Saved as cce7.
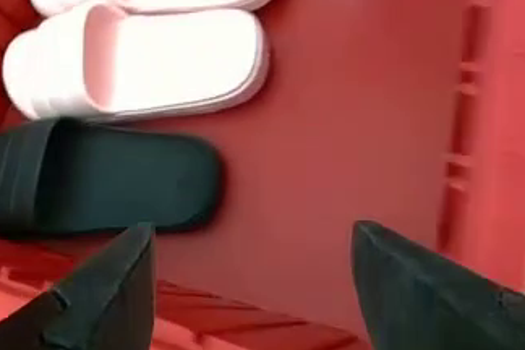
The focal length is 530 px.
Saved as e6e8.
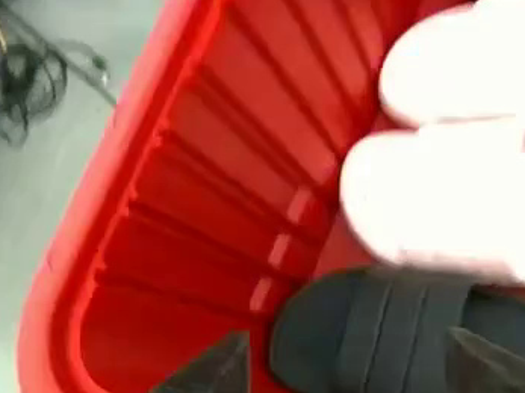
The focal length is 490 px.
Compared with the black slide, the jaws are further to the left in the image.
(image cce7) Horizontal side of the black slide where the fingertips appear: right
